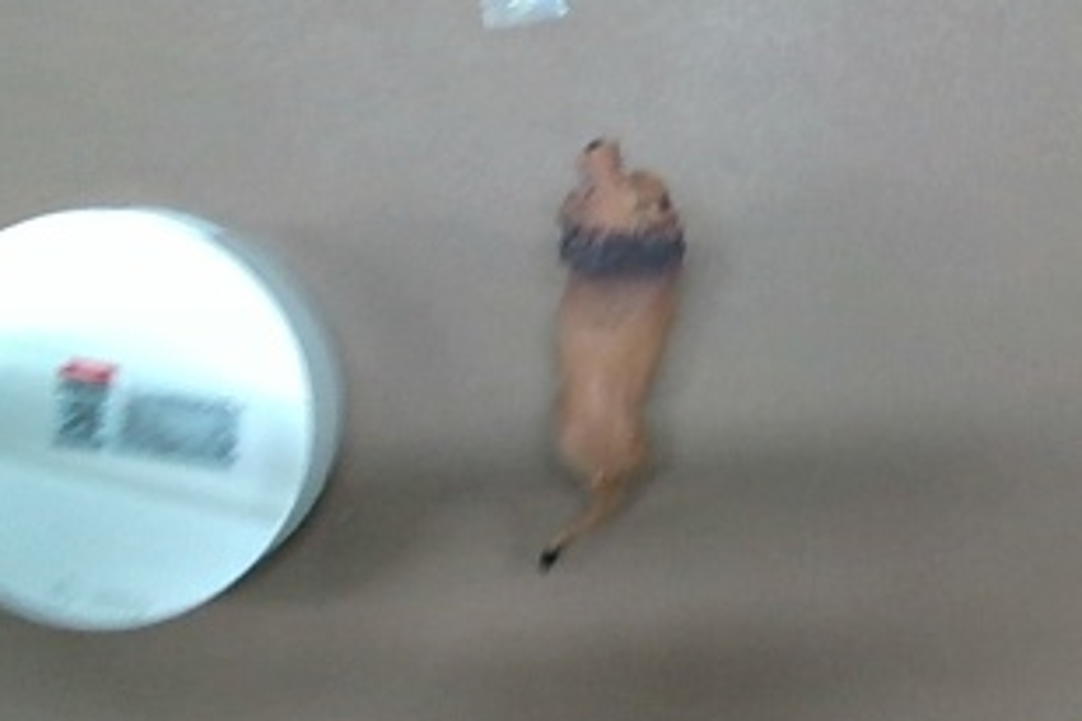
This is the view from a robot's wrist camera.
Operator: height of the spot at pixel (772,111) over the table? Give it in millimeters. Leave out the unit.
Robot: 0
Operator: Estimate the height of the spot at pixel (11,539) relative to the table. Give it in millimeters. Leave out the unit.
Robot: 29
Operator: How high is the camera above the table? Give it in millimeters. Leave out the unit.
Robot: 412
